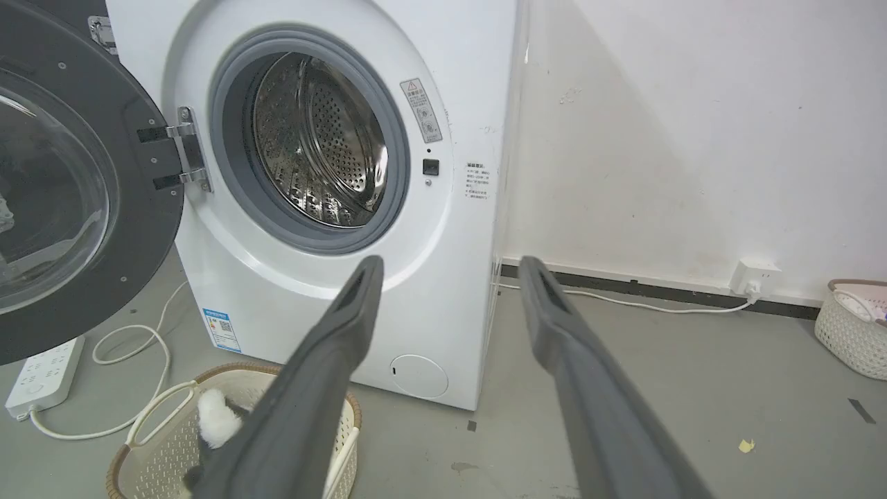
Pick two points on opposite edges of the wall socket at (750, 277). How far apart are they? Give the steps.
Real size ~ 11.5 cm
Edges: (733, 274), (778, 282)
Size in pixels = sqrt((778 - 733)**2 + (282 - 274)**2) = 46 px
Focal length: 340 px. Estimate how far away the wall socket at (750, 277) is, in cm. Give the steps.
Depth = focal length * real size / size in pixels = 340 * 11.5 / 46 = 85.0 cm
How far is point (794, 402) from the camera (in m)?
0.690
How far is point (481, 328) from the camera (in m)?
0.541
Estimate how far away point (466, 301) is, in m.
0.526
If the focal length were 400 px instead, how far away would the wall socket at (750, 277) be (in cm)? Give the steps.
Depth = focal length * real size / size in pixels = 400 * 11.5 / 46 = 100.0 cm
